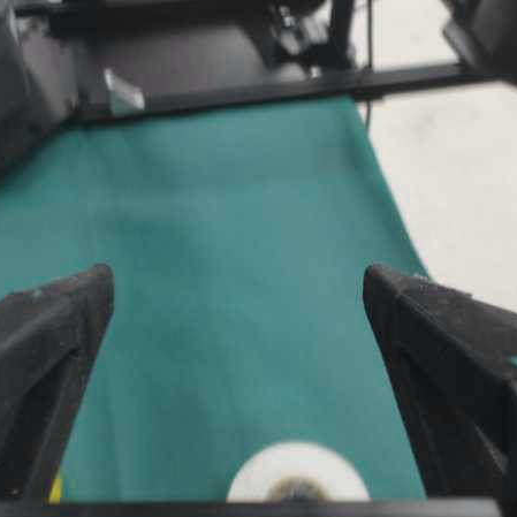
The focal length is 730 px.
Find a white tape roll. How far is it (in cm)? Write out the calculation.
Position in the image: (288, 470)
Edges: (238, 472), (356, 471)
Span in pixels = √((356 − 238)² + (472 − 471)²) = 118 px
True span ≈ 6.3 cm
Depth = focal length × true span ÷ span in pixels = 730 × 6.3 ÷ 118 = 39.0 cm
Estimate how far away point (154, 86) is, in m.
0.66
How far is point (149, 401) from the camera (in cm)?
44.2
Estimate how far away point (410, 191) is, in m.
1.61
